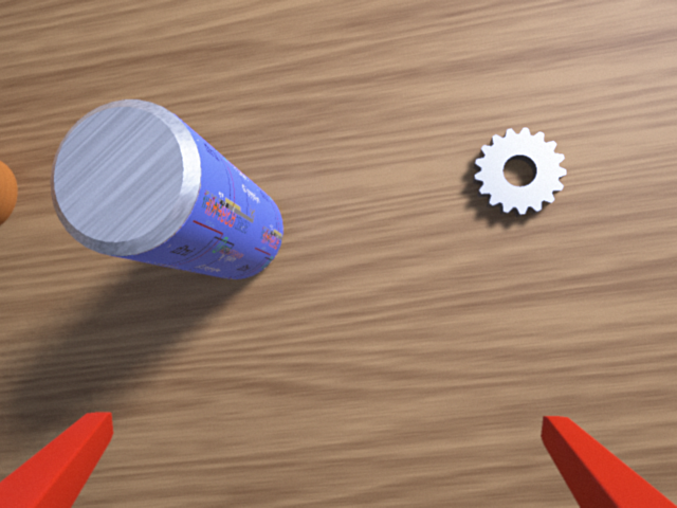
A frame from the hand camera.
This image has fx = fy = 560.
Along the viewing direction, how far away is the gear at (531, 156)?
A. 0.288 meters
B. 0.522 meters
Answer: A. 0.288 meters
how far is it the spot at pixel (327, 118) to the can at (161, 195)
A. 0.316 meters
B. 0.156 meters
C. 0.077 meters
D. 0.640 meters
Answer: B. 0.156 meters
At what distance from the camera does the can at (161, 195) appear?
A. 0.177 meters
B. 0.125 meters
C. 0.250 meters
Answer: A. 0.177 meters
